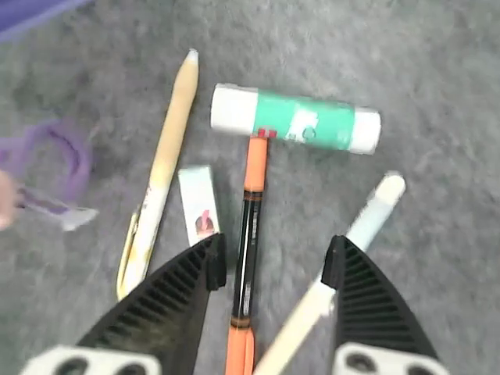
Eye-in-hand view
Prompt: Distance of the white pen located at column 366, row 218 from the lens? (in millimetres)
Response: Somewhere near 185 mm.

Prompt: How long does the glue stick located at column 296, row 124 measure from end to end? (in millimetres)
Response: 83 mm, roughly.

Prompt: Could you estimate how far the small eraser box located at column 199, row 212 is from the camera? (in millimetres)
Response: It's about 177 mm away.

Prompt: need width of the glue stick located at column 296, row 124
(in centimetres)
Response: That'd be about 2.2 cm.

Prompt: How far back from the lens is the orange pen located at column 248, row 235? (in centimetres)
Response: 18.6 cm from the camera.

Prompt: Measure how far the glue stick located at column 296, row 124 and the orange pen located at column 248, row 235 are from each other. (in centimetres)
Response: ~6.2 cm

